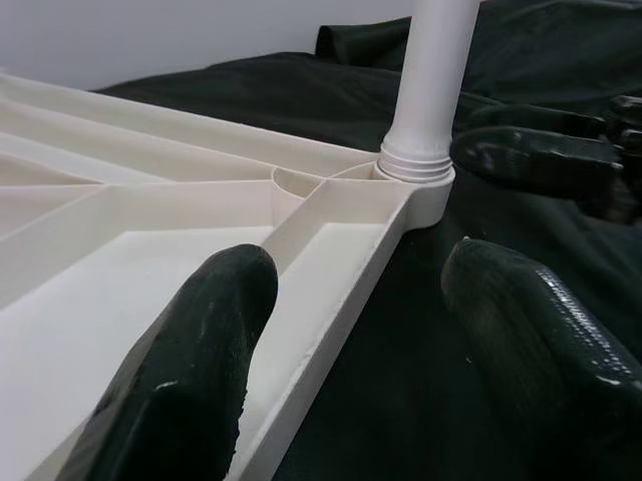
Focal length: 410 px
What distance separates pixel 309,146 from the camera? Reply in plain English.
Approximately 28.5 centimetres.
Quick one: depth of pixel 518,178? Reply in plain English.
I'd say 18.1 centimetres.
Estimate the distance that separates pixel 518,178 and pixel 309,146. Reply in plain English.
Straight line: 14.7 centimetres.
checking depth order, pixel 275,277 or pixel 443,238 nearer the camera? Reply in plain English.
Closer: pixel 275,277
